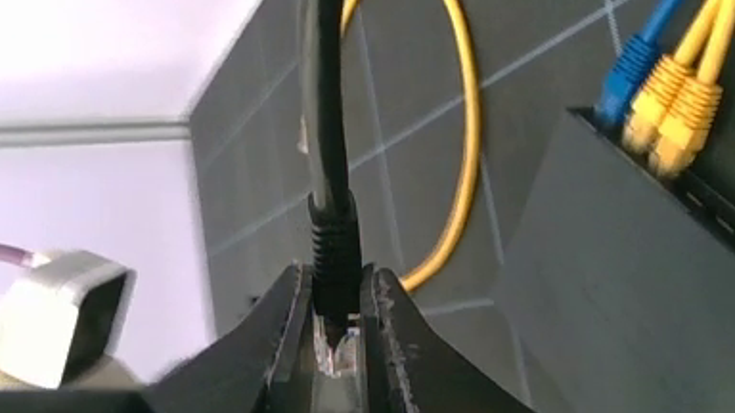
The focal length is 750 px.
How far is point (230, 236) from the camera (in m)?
0.841
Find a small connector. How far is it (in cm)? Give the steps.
Pixel: (640, 52)
Endpoints: (599, 126), (647, 40)
Span in pixels = sqrt((647 - 599)^2 + (126 - 40)^2) = 98 px
Real span ≈ 3.6 cm
Depth = focal length * real span / span in pixels = 750 * 3.6 / 98 = 27.6 cm
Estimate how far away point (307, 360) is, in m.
0.110
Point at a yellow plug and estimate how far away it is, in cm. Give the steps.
Pixel: (668, 75)
Endpoints: (628, 150), (675, 61)
Span in pixels = sqrt((675 - 628)^2 + (150 - 61)^2) = 101 px
Real span ≈ 3.5 cm
Depth = focal length * real span / span in pixels = 750 * 3.5 / 101 = 26.0 cm
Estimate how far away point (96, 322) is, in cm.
27.4
